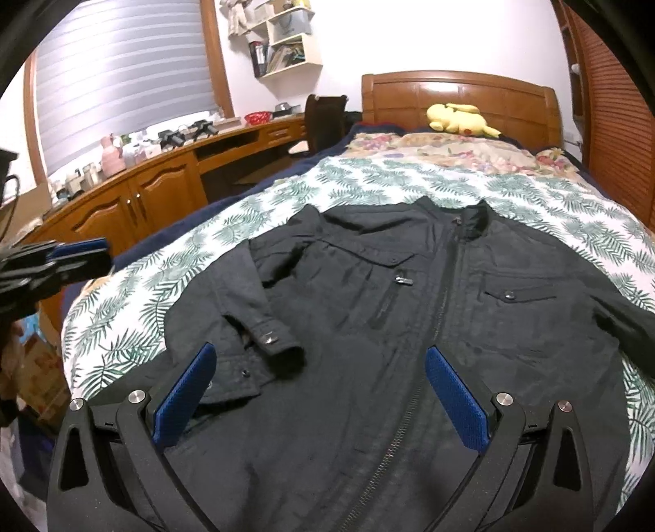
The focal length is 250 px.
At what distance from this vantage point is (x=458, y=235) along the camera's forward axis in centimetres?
38.0

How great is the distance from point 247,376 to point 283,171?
37.23 inches

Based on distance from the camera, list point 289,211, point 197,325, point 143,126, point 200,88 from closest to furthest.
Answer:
point 197,325 → point 289,211 → point 143,126 → point 200,88

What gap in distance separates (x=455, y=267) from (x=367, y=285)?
0.14m

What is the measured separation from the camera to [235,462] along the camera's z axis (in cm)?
14.2

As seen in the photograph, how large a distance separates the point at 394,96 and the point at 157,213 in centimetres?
168.4

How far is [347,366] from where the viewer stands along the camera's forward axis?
214 millimetres

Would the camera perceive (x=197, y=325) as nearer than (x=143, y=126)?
Yes

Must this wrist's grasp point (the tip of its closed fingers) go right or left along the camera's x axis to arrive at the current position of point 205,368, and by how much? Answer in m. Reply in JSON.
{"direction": "left", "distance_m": 0.052}

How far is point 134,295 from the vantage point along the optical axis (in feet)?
1.27

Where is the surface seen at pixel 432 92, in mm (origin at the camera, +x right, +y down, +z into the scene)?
(760, -1224, 1274)

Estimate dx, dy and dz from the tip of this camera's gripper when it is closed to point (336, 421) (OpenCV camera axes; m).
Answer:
(0.011, 0.079, 0.040)

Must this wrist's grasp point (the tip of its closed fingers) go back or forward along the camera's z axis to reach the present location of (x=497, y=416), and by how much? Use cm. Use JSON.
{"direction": "back", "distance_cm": 7.3}

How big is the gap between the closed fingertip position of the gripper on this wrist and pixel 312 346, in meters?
0.12

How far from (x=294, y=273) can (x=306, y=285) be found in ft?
0.11

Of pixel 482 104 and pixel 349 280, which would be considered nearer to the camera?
pixel 349 280

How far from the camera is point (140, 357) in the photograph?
0.25 meters

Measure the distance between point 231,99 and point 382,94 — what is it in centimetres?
116.3

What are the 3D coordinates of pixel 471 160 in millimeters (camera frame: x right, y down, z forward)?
(695, -515, 928)

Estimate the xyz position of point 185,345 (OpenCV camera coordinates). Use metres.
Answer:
(-0.152, 0.083, 0.244)

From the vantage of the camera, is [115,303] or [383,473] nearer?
[383,473]

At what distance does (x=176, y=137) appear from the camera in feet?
3.54

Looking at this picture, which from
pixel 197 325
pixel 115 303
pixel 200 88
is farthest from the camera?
pixel 200 88

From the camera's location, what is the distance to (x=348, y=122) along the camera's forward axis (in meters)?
1.52

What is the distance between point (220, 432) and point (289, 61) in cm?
227.5

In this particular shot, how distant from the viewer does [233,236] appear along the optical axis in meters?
0.55

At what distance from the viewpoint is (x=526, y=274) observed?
271 mm
